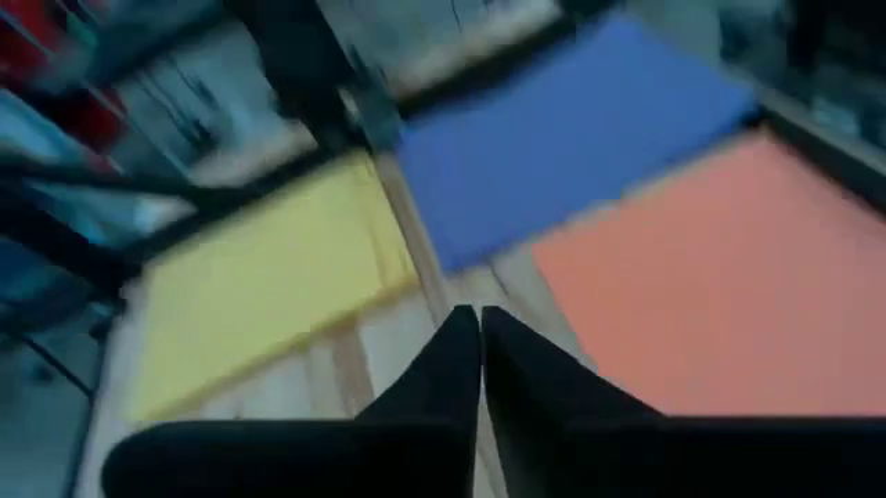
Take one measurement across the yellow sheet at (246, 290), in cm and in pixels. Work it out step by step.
Real size ≈ 32.1 cm
Edges: (145, 346), (391, 212)
Size in the image = √((391 - 145)² + (346 - 212)²) = 280 px
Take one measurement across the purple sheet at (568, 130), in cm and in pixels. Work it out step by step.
Real size ≈ 33.0 cm
Edges: (420, 212), (696, 61)
Size in the image = √((696 - 420)² + (212 - 61)²) = 315 px
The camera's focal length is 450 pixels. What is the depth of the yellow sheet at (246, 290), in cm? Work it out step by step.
Distance from the camera = focal length · real size / size in the image = 450 · 32.1 / 280 = 51.6 cm
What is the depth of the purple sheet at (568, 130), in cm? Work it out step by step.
Distance from the camera = focal length · real size / size in the image = 450 · 33.0 / 315 = 47.1 cm
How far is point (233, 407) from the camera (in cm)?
42.7
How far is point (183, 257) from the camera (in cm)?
58.7
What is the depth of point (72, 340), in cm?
58.1
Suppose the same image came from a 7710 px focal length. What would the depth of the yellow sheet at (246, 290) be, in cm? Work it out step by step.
Distance from the camera = focal length · real size / size in the image = 7710 · 32.1 / 280 = 883.9 cm
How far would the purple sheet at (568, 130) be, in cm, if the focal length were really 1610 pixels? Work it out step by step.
Distance from the camera = focal length · real size / size in the image = 1610 · 33.0 / 315 = 168.7 cm
